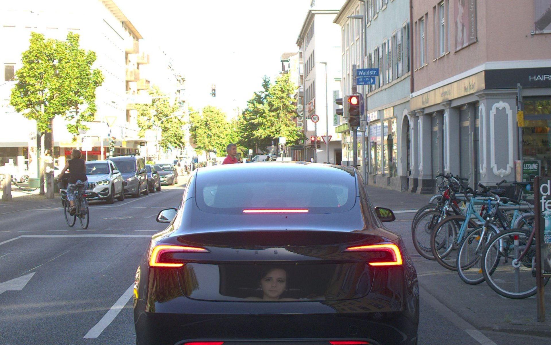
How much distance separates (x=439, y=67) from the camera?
3571 cm

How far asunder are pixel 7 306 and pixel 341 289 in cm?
534

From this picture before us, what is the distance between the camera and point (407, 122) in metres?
43.6

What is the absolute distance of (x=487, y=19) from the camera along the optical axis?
2819 centimetres

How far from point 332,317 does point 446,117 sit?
30.0m

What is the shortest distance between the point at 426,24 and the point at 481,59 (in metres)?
9.75

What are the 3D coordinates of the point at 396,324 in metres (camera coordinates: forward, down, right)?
(5.86, 0.92, 0.73)

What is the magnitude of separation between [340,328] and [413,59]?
37.1 metres

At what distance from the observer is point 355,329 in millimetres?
5736

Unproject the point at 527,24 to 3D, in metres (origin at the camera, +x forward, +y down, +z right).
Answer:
(26.95, -3.91, 6.97)

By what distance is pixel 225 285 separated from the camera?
18.5ft

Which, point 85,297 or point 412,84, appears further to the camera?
point 412,84

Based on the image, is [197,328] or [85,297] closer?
[197,328]

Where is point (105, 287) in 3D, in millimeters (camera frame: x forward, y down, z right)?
(11549, 1374, -1977)

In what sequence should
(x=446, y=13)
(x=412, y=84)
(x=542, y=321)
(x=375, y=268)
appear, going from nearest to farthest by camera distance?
(x=375, y=268)
(x=542, y=321)
(x=446, y=13)
(x=412, y=84)

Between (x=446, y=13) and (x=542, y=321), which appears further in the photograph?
(x=446, y=13)

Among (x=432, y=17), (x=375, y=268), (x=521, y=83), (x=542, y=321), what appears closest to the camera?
(x=375, y=268)

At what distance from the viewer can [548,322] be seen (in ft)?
27.9

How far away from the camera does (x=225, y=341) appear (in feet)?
18.5

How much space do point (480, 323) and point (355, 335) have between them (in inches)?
138

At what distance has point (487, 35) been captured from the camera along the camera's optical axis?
92.2ft

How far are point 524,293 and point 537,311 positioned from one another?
633 millimetres

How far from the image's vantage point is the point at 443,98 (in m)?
34.6
